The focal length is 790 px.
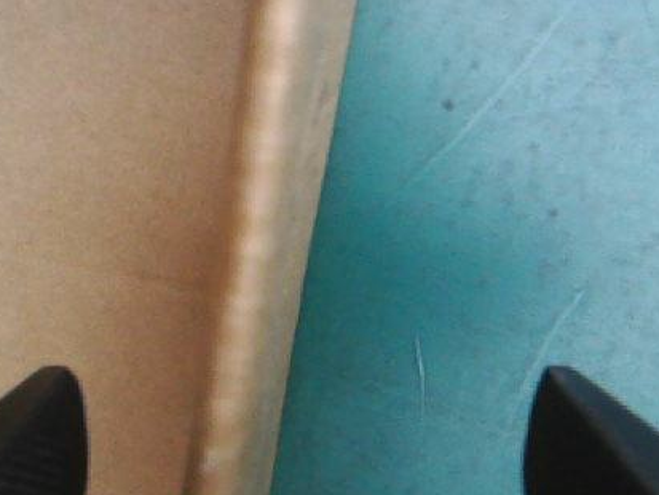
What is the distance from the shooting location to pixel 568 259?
169 mm

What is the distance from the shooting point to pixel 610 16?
0.521 feet

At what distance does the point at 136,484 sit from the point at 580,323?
10.5 cm

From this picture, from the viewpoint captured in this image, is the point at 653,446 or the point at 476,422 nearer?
the point at 653,446

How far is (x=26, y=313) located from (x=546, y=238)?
0.12 m

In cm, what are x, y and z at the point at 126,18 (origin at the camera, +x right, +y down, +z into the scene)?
(-4.2, -4.8, 16.1)

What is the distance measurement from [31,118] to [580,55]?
11.5cm

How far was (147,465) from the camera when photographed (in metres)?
0.18

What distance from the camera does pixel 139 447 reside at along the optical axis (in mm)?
181

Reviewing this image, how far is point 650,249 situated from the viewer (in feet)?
0.55

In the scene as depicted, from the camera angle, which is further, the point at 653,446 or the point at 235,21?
the point at 235,21

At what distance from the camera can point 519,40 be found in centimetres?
16.0

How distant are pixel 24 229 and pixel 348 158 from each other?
0.239 ft

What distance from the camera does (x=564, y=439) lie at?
0.355ft

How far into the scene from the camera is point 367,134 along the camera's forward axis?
166 mm

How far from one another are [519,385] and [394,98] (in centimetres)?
6.8

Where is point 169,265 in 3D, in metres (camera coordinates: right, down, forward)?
(-0.035, 0.004, 0.172)

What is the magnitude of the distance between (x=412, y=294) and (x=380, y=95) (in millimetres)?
44

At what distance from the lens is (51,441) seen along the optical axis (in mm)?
105

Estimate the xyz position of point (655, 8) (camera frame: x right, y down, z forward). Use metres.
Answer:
(0.064, -0.047, 0.158)

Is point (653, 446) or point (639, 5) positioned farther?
point (639, 5)
